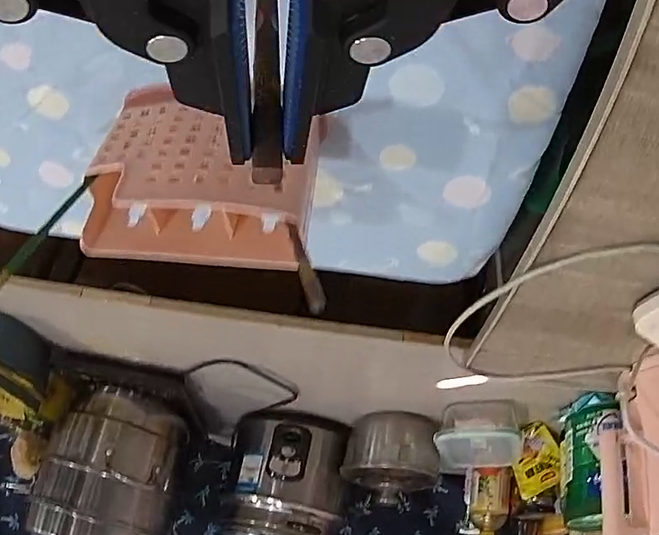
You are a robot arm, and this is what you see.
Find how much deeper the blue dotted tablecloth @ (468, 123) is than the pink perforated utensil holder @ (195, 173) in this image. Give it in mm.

70 millimetres

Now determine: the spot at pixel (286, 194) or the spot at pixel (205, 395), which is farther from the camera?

the spot at pixel (205, 395)

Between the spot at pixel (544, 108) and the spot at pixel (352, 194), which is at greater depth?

the spot at pixel (352, 194)

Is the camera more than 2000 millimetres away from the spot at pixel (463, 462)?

no

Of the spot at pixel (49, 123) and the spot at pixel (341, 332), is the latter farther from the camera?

yes

